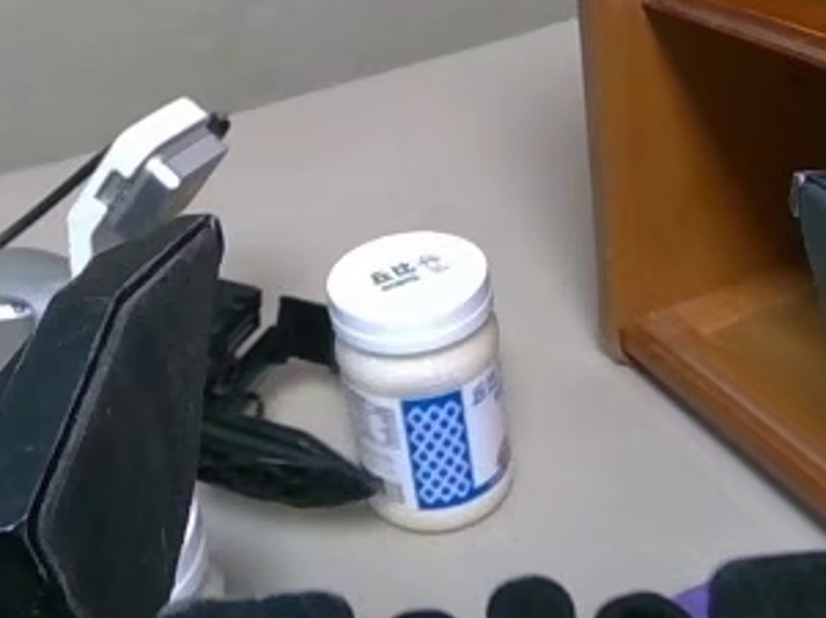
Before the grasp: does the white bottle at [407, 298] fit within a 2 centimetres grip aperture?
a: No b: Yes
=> a
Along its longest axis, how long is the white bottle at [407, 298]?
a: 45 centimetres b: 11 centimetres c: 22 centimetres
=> b
